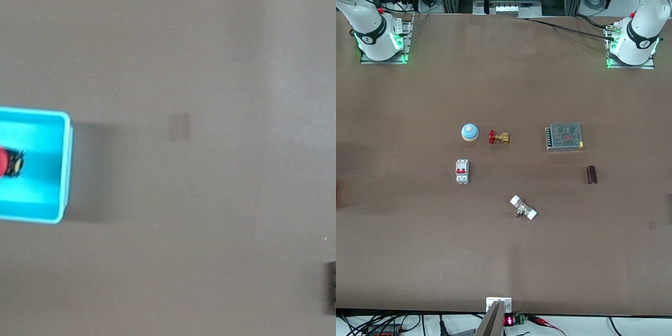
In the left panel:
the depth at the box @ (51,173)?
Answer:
550 millimetres
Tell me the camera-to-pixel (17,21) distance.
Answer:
545 millimetres
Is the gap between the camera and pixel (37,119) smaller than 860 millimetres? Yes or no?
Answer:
yes
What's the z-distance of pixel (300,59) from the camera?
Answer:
557 millimetres
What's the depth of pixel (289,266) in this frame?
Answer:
563 millimetres
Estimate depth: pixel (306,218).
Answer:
563 millimetres
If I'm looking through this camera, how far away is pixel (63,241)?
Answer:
553 millimetres
